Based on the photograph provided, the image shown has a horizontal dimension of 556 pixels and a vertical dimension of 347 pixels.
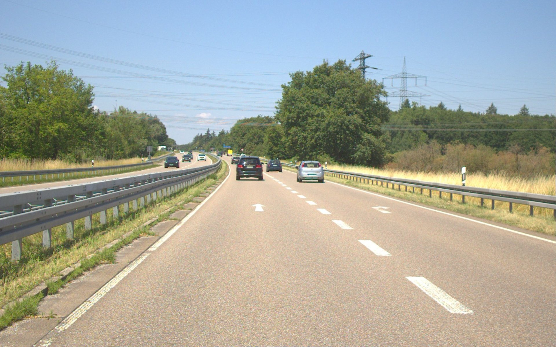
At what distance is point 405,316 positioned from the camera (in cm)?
971

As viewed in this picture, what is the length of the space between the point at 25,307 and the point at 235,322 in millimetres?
1967

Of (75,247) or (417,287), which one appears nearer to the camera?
(417,287)

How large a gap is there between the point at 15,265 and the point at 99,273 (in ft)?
3.72

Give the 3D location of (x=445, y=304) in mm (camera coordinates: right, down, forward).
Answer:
(1816, 1437, 10638)

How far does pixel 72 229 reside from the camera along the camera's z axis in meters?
17.4

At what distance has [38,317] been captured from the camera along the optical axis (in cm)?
932

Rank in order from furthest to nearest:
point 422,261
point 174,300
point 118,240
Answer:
point 118,240, point 422,261, point 174,300

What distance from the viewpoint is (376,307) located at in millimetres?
10278

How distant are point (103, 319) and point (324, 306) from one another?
2.41 m

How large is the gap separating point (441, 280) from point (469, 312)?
2672 mm

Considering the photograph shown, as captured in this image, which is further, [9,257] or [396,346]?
[9,257]

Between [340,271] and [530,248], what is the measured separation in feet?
18.4

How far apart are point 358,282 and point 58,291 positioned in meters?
3.75

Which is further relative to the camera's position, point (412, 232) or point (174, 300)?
point (412, 232)

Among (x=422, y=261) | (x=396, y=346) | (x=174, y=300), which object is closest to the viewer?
(x=396, y=346)

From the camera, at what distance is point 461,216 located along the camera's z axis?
27788mm

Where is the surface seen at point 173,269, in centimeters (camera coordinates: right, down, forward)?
(-141, 137, 1368)

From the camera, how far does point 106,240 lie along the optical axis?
1703 centimetres

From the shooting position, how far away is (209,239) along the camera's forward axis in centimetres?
1881

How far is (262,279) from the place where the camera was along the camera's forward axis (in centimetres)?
1262

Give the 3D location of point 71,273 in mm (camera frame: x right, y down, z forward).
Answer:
(-2507, 1270, 12168)

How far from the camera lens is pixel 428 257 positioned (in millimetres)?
15794
